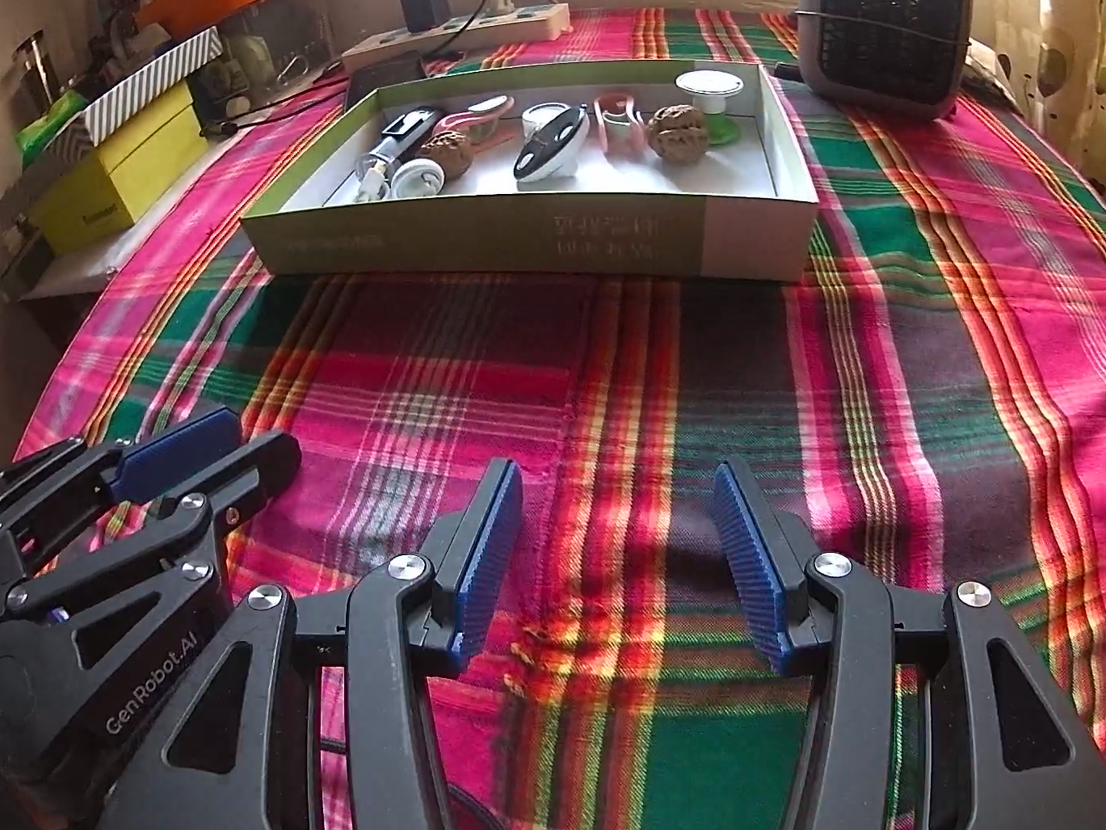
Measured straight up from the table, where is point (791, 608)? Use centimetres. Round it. 4 cm.
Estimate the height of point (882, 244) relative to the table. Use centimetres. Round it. 0 cm.
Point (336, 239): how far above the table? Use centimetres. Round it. 2 cm.
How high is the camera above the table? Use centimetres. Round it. 12 cm.
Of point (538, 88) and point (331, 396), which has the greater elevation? Point (538, 88).
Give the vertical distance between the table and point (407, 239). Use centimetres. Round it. 2 cm.
